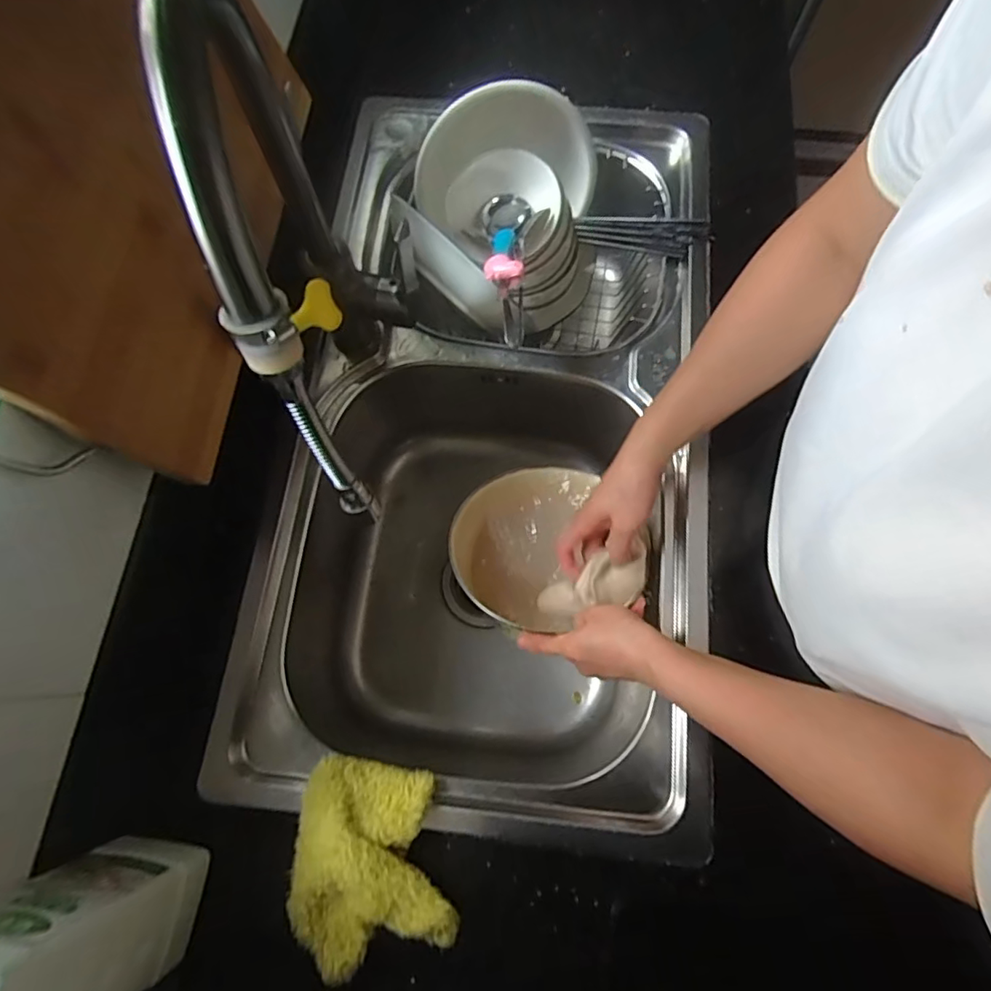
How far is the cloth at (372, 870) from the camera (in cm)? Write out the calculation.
Edges: (337, 754), (337, 985)
Actual size ≈ 17.1 cm
Size in the image = 985 − 754 = 231 px
Focal length ≈ 560 px
Distance from the camera = focal length × actual size ÷ size in the image = 560 × 17.1 ÷ 231 = 41.5 cm
